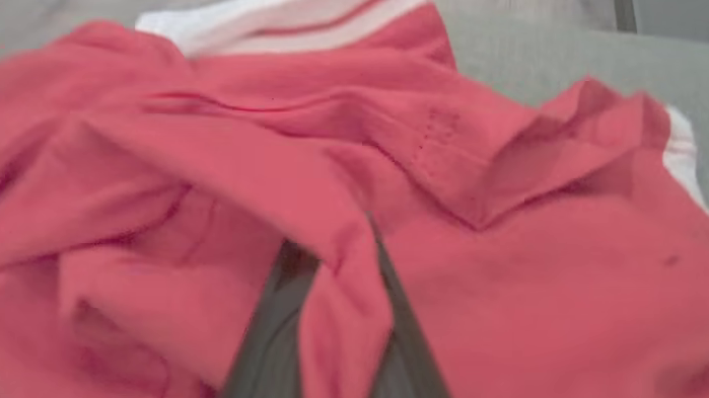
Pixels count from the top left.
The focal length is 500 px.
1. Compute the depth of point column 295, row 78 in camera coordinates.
141 mm
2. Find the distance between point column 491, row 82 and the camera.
206 mm
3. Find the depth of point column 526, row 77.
209 mm
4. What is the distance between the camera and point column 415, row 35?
156 mm
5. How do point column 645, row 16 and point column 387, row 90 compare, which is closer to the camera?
point column 387, row 90
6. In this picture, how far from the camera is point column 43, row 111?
125 mm
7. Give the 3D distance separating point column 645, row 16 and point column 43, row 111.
630 mm
